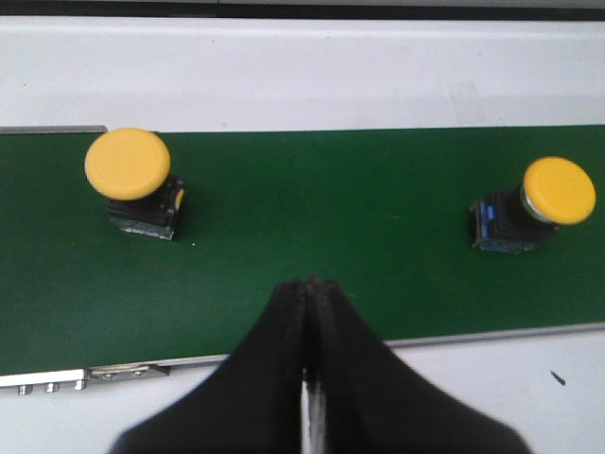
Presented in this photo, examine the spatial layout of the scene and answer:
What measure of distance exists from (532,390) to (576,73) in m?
0.320

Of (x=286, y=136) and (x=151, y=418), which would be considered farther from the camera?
(x=286, y=136)

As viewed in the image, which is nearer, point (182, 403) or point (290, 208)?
point (182, 403)

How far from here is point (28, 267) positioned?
277 mm

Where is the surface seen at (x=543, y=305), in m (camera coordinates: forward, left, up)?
(0.310, -0.159, -0.066)

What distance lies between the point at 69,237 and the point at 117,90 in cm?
16.2

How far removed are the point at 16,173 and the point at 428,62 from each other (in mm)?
372

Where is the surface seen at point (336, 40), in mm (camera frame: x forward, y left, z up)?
(461, -32, 164)

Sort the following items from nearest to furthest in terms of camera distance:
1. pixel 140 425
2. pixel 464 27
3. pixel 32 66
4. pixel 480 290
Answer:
pixel 140 425 → pixel 480 290 → pixel 32 66 → pixel 464 27

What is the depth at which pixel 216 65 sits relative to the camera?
42.3cm

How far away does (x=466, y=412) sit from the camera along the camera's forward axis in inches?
2.50

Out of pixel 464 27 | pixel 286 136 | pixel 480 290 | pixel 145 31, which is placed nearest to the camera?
pixel 480 290

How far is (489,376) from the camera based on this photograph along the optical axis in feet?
1.180

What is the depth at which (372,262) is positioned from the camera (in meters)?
0.306

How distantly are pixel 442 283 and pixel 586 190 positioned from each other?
10.0 cm

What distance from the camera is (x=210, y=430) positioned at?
59mm

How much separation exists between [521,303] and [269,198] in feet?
0.594

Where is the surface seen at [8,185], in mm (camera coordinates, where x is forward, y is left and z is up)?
(294, 186, 13)

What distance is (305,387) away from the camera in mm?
122

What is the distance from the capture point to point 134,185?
9.26 inches

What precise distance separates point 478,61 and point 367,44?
114 mm

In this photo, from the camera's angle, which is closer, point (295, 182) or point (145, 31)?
point (295, 182)

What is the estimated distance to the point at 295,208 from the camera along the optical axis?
31.4 centimetres
